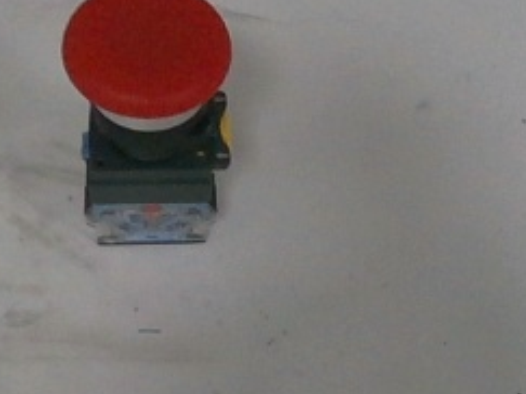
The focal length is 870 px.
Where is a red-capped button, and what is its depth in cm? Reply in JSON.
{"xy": [148, 48], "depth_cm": 19.5}
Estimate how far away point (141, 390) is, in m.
0.24
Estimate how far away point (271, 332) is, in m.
0.25
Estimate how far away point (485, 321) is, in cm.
25.4
